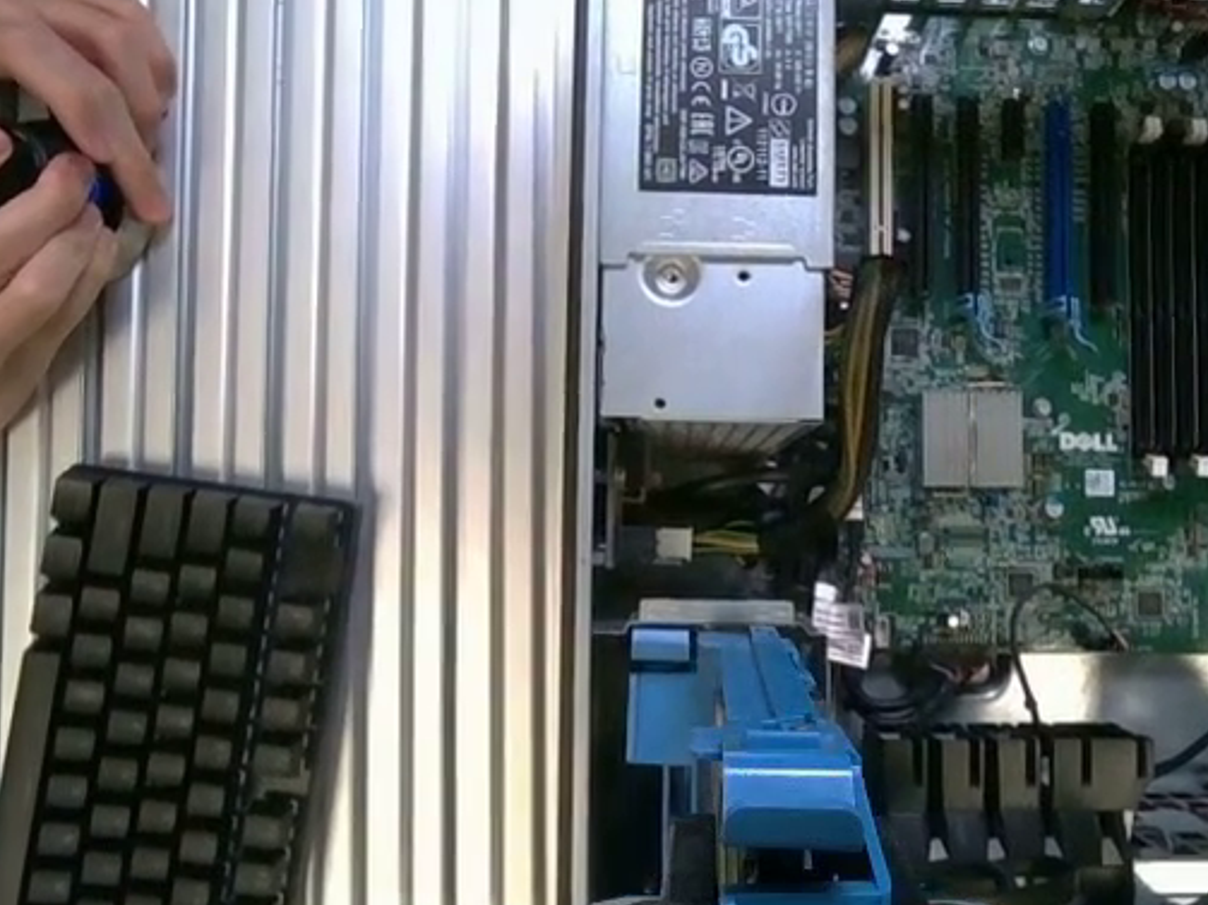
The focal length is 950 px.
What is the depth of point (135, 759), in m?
0.375
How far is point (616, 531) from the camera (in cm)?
28.7
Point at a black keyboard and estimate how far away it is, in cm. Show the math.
Position in the image: (188, 615)
Edge pixels: (8, 748), (305, 802)
Apparent size = √((305 - 8)² + (802 - 748)²) = 302 px
Physical size ≈ 11.7 cm
Depth = focal length · physical size / apparent size = 950 · 11.7 / 302 = 36.8 cm
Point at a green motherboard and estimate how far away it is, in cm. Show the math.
Position in the image: (1153, 397)
Edge pixels: (1156, 13), (1162, 649)
Apparent size = √((1162 - 1156)² + (649 - 13)²) = 636 px
Physical size ≈ 28.4 cm
Depth = focal length · physical size / apparent size = 950 · 28.4 / 636 = 42.4 cm
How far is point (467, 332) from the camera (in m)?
0.427
